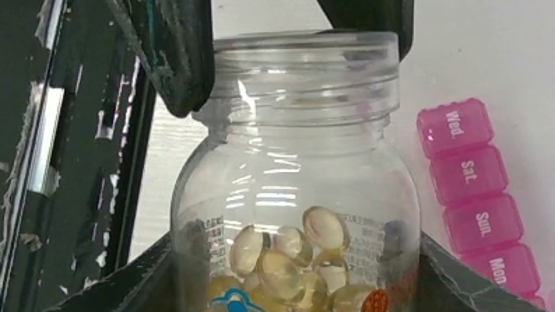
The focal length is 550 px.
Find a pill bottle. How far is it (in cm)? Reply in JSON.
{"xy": [297, 207], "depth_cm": 9.2}
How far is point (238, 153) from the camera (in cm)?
9.5
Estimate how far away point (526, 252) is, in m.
0.293
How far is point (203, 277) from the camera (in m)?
0.098
